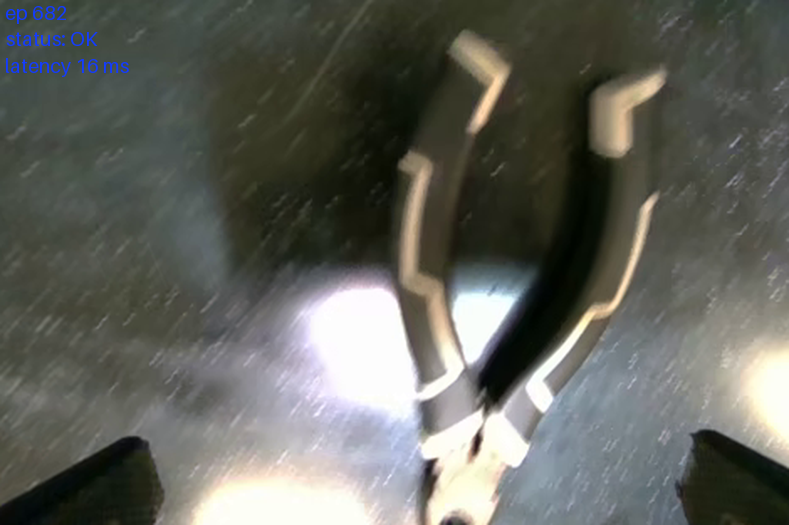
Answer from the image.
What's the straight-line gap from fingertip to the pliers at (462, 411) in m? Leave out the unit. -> 0.042
